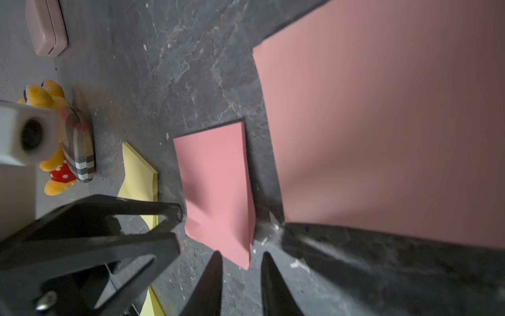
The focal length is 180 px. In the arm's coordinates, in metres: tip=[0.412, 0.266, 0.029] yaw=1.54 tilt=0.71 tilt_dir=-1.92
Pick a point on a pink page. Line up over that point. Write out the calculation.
Pink page: at (383, 77)
Going straight down, the gripper lands at: (263, 240)
Offset right in the picture ≈ 0.045 m
Offset up in the picture ≈ 0.082 m
Picture right, in the arm's axes = (cos(yaw), sin(yaw)) = (cos(1.54), sin(1.54)) = (0.031, 1.000)
Picture up, in the arm's axes = (-sin(yaw), cos(yaw)) = (-1.000, 0.031)
Move = offset right × picture right + offset up × picture up = 0.045 × (0.031, 1.000) + 0.082 × (-1.000, 0.031) = (-0.081, 0.048) m
Goal = tip + move = (0.412, 0.266) + (-0.081, 0.048) = (0.331, 0.314) m
Length of the move = √((-0.081)² + 0.048²) = 0.094 m
Lined up before moving (within 0.02 m)? 0.094 ≥ 0.02, so no
